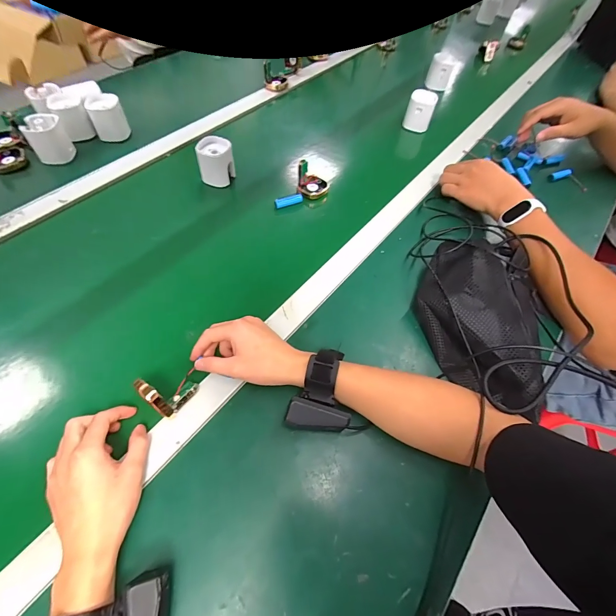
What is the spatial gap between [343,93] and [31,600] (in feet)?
4.880

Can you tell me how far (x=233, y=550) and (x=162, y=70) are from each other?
46.55 inches

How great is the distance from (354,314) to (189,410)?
25.6cm

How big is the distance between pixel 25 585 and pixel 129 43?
1256mm

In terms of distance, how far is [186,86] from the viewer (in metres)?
1.028

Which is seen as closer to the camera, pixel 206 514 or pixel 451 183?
pixel 206 514

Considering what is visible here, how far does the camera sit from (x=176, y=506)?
0.337 metres

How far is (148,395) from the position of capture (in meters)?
0.346

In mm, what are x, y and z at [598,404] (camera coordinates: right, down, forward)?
(581, 193, 658)

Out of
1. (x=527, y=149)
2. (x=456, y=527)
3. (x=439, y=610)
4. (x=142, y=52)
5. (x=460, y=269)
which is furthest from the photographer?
(x=142, y=52)

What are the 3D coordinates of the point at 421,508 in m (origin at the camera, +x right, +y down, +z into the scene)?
(0.121, 0.213, 0.351)

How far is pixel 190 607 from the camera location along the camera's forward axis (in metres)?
0.300

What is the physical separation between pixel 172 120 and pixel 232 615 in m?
1.184

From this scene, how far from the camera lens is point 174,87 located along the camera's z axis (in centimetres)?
100.3

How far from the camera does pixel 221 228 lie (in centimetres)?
57.6

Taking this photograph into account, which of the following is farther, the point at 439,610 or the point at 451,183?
the point at 451,183

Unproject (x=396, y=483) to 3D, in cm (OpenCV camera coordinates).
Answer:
(9.7, 19.3, 36.1)

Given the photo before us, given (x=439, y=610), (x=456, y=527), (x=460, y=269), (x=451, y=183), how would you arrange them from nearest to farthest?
(x=439, y=610) < (x=456, y=527) < (x=460, y=269) < (x=451, y=183)

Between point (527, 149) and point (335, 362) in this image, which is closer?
point (335, 362)

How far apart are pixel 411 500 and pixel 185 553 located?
0.768 feet

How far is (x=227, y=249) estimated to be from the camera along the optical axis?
0.556 metres

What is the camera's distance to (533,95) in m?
1.313

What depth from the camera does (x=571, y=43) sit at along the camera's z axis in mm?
1137
